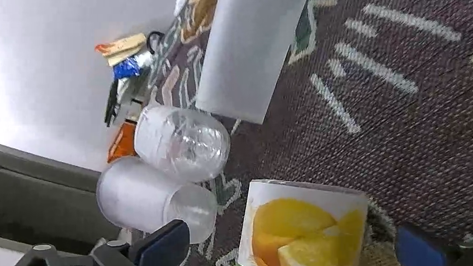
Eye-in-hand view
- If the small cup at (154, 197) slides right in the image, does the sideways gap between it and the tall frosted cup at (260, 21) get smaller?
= yes
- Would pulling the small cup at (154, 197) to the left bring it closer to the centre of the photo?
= no
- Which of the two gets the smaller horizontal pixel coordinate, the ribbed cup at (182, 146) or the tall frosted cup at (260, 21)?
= the ribbed cup
